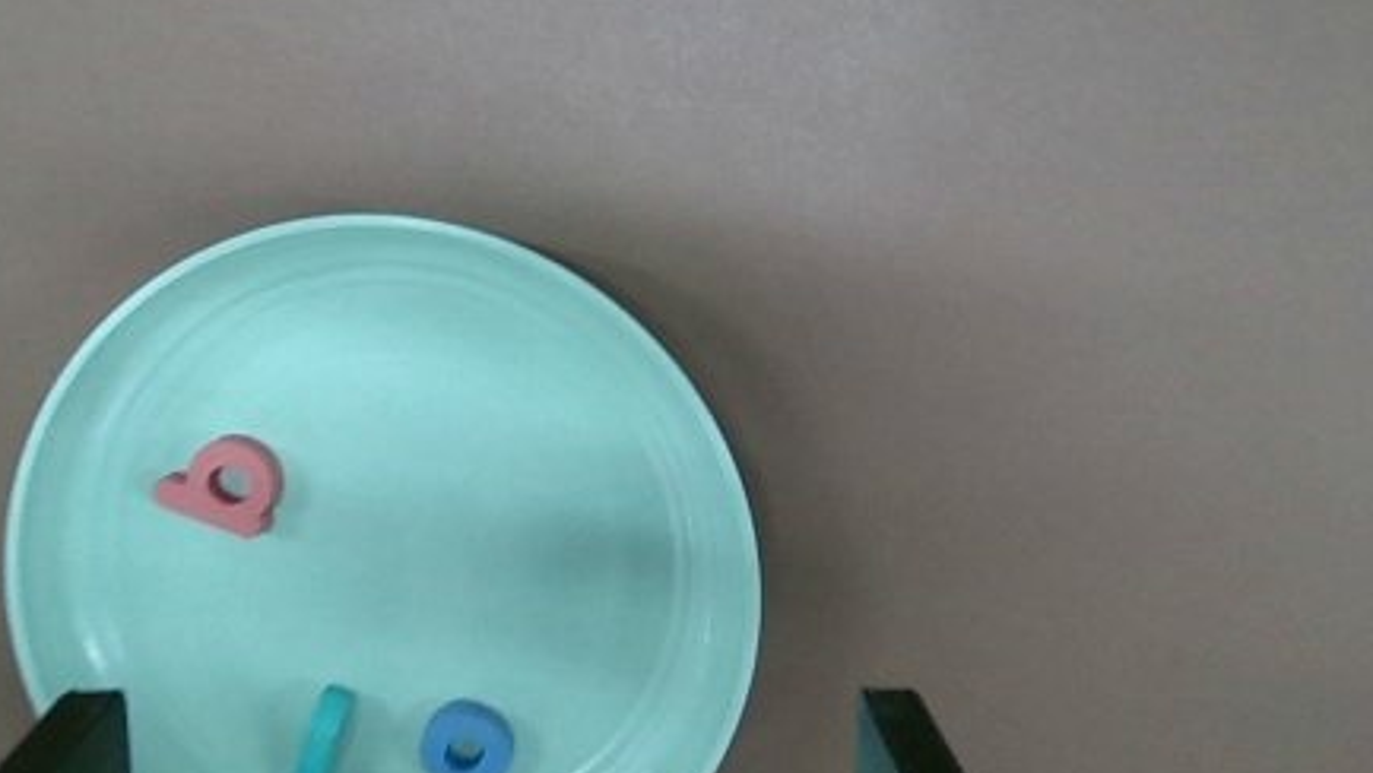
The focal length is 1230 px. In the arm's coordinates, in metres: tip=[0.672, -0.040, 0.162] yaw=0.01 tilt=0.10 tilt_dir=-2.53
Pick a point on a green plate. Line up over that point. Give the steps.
Green plate: at (512, 530)
Going straight down, the gripper lands at: (585, 396)
Gap right in the picture ≈ -0.020 m
Gap up in the picture ≈ -0.038 m
Picture right, in the arm's axes = (cos(yaw), sin(yaw)) = (cos(0.01), sin(0.01)) = (1.000, 0.010)
Picture up, in the arm's axes = (-sin(yaw), cos(yaw)) = (-0.010, 1.000)
Move = gap right × picture right + gap up × picture up = -0.020 × (1.000, 0.010) + (-0.038) × (-0.010, 1.000) = (-0.020, -0.038) m
New position = tip + move = (0.672, -0.040) + (-0.020, -0.038) = (0.652, -0.078) m
Distance to move = √((-0.020)² + (-0.038)²) = 0.043 m
Lined up to begin with (within 0.02 m)? 0.043 ≥ 0.02, so no
